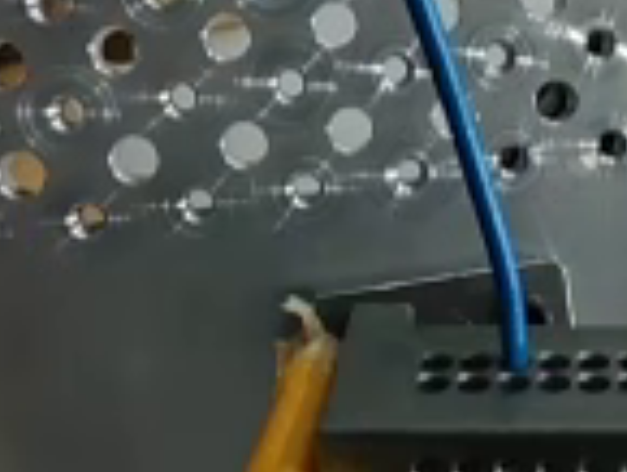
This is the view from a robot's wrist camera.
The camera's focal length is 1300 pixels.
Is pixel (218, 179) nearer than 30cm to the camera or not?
yes

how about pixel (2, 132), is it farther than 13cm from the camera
yes

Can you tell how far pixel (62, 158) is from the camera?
25.0cm

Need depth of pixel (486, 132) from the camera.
24.9cm

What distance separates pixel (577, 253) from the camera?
25.2cm

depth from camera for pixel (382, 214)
25.1cm

